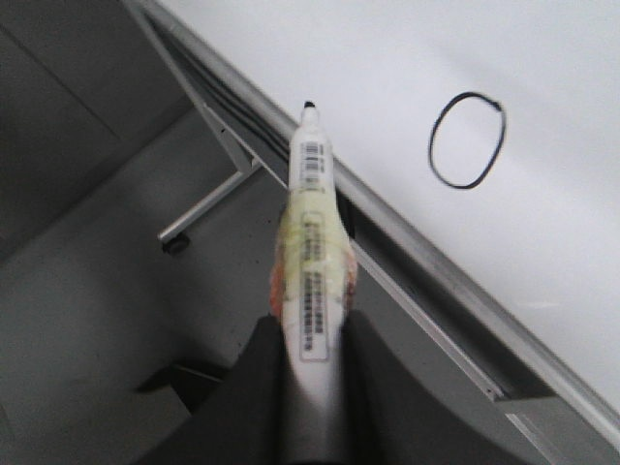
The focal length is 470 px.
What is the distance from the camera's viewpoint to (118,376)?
3.900 feet

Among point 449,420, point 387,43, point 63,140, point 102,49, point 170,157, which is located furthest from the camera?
point 170,157

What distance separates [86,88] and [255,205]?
1.612 ft

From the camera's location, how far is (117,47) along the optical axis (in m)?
1.111

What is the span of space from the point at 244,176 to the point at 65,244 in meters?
0.562

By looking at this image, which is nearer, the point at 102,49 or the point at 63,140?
the point at 102,49

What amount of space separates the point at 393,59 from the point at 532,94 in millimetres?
84

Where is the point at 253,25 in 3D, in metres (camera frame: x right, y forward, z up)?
(-0.045, 0.355, 0.146)

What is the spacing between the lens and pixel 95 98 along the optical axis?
3.840ft

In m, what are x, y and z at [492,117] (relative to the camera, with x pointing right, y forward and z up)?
(0.092, 0.246, 0.054)

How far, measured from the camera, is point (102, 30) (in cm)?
104.9

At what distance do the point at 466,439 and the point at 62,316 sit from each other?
1.408 m

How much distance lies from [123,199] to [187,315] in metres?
0.415

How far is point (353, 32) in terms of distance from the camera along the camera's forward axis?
11.48 inches

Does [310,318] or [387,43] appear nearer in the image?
[310,318]

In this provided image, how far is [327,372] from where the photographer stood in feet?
0.317

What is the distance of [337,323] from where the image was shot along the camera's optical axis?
10.6cm

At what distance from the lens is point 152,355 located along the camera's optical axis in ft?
3.917

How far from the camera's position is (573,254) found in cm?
24.2

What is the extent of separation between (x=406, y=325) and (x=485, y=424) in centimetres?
25.6

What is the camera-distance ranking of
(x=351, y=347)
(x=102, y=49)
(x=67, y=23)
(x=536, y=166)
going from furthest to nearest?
1. (x=102, y=49)
2. (x=67, y=23)
3. (x=536, y=166)
4. (x=351, y=347)

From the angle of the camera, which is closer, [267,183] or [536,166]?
[536,166]

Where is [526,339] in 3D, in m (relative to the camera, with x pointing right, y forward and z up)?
(0.125, 0.282, -0.069)
